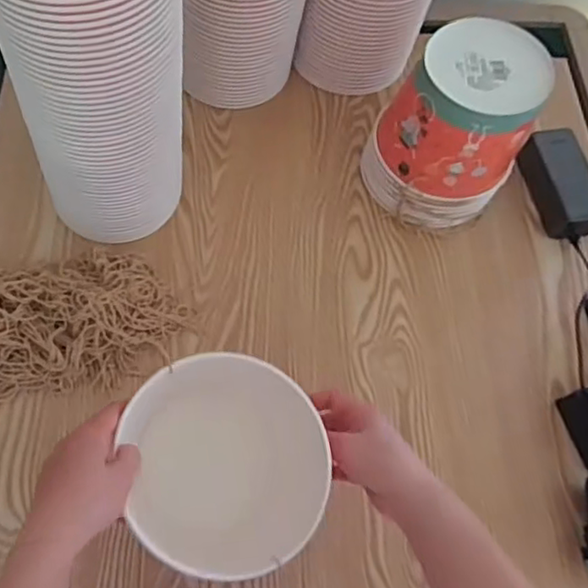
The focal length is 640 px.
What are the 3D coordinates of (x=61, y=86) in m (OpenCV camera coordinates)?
(-0.202, -0.179, 0.516)

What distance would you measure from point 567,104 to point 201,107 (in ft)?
1.657

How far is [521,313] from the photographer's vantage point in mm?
804

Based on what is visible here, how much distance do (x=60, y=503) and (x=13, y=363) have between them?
0.923 ft

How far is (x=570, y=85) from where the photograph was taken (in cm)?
96.0

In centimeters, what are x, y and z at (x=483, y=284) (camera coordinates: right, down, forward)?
(21.4, -1.4, 80.8)

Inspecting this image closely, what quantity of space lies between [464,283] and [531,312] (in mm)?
82

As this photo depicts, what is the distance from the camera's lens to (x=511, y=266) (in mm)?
827

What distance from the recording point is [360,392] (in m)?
0.735

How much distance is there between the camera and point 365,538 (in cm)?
66.9

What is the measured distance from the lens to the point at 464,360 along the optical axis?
761 millimetres

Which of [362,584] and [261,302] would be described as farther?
[261,302]

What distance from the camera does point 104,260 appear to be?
0.698 m

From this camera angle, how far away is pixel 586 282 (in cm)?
83.0

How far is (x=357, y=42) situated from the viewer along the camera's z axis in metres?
0.835

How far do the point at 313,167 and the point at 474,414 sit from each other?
353mm

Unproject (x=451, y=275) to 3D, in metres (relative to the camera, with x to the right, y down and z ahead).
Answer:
(0.178, -0.025, 0.806)

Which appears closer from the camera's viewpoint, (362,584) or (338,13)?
(362,584)

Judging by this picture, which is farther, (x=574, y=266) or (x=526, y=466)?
(x=574, y=266)

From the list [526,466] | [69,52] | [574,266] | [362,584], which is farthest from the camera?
[574,266]

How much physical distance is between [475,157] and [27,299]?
0.505 meters

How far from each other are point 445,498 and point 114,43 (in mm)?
419

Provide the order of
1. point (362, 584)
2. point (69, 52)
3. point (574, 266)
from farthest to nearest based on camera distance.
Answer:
point (574, 266), point (362, 584), point (69, 52)
